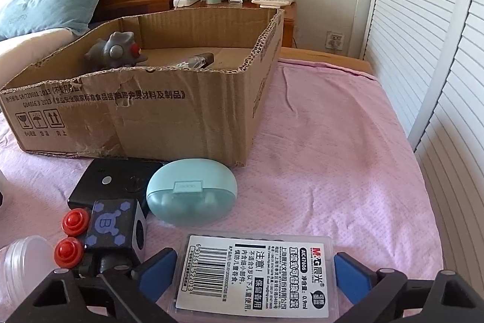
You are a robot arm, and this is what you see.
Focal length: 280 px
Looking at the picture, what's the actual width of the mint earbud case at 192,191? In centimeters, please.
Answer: It measures about 5.8 centimetres.
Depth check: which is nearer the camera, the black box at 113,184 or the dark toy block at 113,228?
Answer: The closer one is the dark toy block.
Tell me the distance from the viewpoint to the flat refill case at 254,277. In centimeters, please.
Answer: Roughly 14.1 centimetres from the viewpoint.
